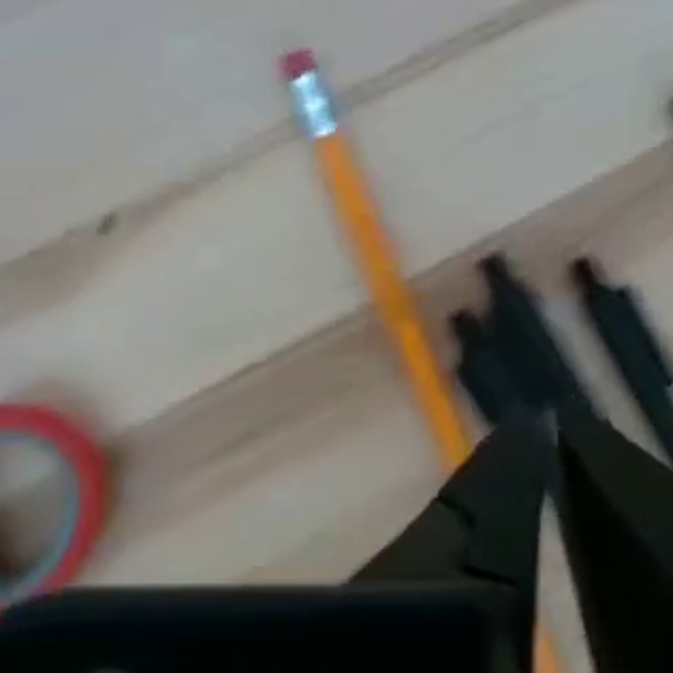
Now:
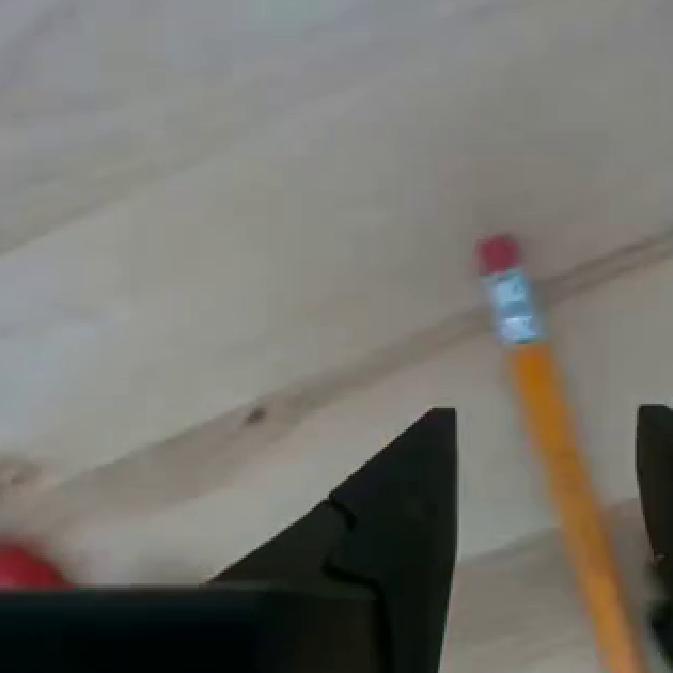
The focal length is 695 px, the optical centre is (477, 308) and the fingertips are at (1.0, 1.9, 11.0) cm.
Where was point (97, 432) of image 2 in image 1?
out of view
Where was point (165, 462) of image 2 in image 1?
[22, 275]
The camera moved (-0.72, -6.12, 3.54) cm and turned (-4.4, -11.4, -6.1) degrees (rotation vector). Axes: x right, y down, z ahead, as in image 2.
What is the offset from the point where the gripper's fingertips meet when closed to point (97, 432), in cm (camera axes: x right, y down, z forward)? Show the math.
Match in image 1: out of view, so can't triangulate
Depth ≈ 14.0 cm
Right of the camera = (x − centre x) × depth / focal length = (97 − 477) × 14.0 / 695 = -7.7 cm
Down from the camera = (y − centre y) × depth / focal length = (432 − 308) × 14.0 / 695 = 2.5 cm
Offset = (right, down, depth) − fingertips = (-7.7, 2.5, 14.0) − (1.0, 1.9, 11.0) = (-8.7, 0.6, 3.0) cm
Between the fingers? no
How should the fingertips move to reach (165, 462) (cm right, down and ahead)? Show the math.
Match in image 1: (22, 275)
Lens distortion: small
Without the rotation = (22, 275) rotated by (4.4, 11.4, 6.1) degrees = (204, 190)
Shift in y = 190 − 462 = -272 px
Pixels from centre = 190 − 308 = -118 px
Depth = (focal length × move down − pixels from centre × move ahead) / shift = (695 × (-6.12) − (-118) × 3.54) / (-272) = (-4253.4 − (-417.72)) / (-272) = -3835.68 / (-272) = 14.1 cm
Right of the camera = (x − centre x) × depth / focal length = (165 − 477) × 14.1 / 695 = -6.3 cm
Down from the camera = (y − centre y) × depth / focal length = (462 − 308) × 14.1 / 695 = 3.1 cm
Offset = (right, down, depth) − fingertips = (-6.3, 3.1, 14.1) − (1.0, 1.9, 11.0) = (-7.3, 1.2, 3.1) cm
Between the fingers? no
